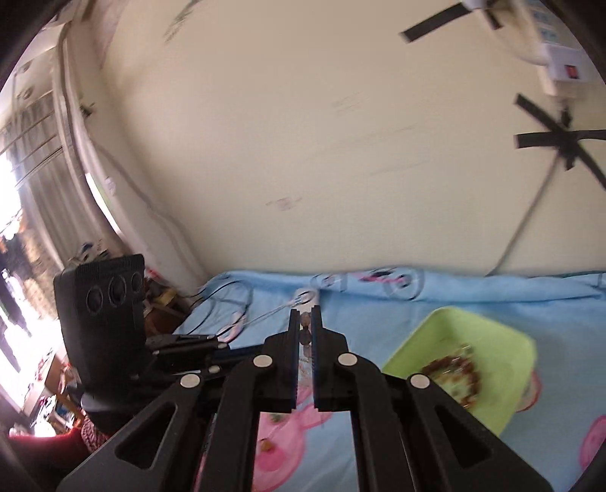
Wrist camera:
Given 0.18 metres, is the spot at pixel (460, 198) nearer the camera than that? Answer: No.
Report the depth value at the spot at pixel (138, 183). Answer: 0.664 metres.
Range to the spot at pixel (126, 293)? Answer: 0.142 metres.
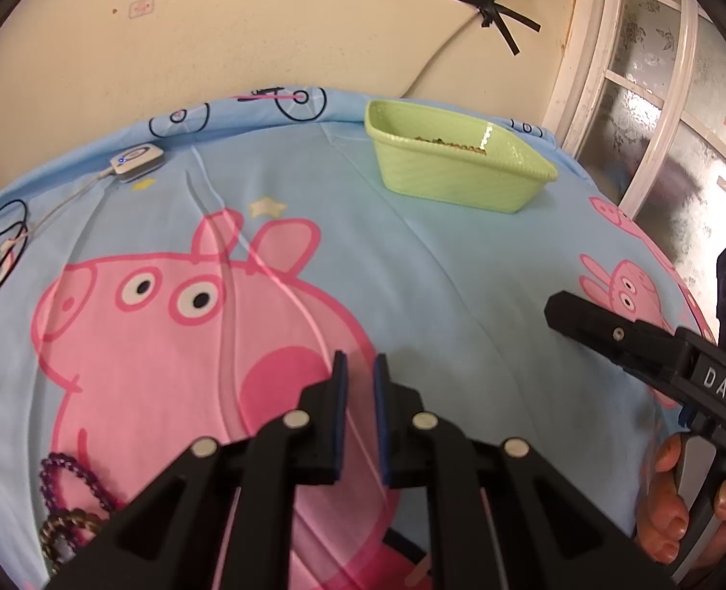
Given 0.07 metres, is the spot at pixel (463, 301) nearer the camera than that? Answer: No.
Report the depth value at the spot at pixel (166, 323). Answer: 0.129 metres.
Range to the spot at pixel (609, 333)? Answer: 0.092 metres.
